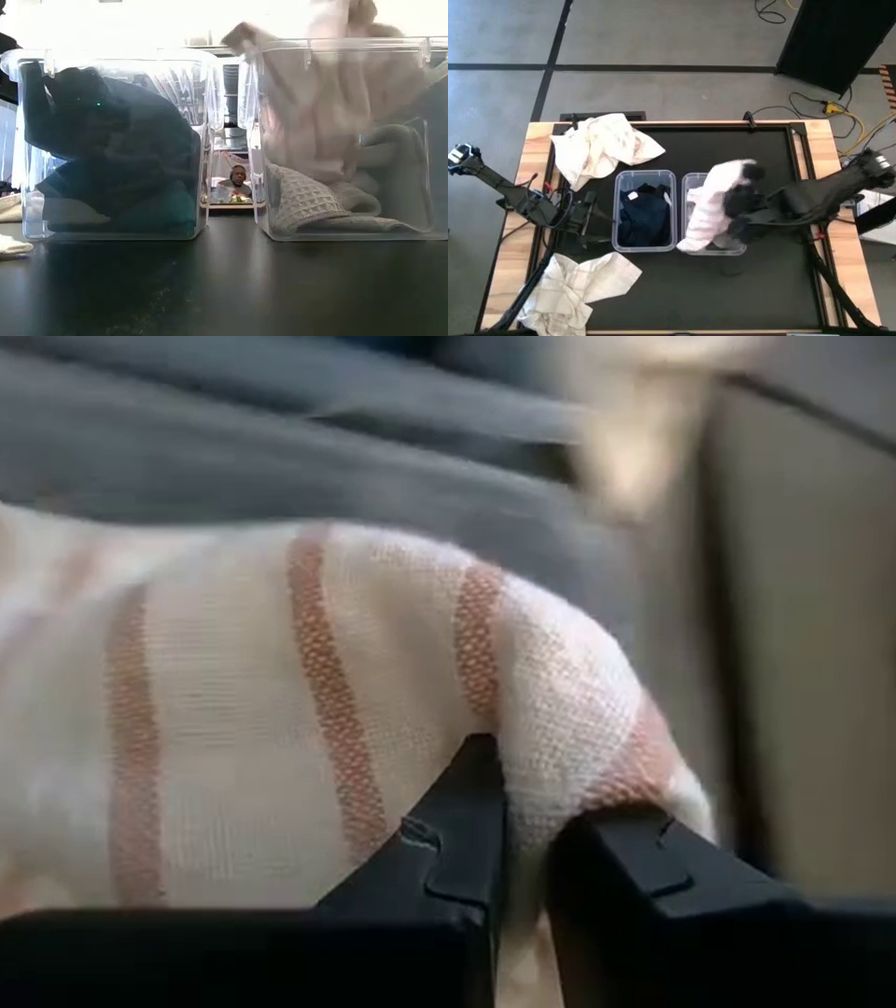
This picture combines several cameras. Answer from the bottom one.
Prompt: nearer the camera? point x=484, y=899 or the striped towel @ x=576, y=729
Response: Point x=484, y=899

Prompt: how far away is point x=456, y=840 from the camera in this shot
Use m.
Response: 0.070 meters

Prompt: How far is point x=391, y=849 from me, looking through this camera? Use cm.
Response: 6.9 centimeters

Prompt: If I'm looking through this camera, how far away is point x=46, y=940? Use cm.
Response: 3.5 centimeters

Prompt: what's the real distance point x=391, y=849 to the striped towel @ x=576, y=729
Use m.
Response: 0.030 meters

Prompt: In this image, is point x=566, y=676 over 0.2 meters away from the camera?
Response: No

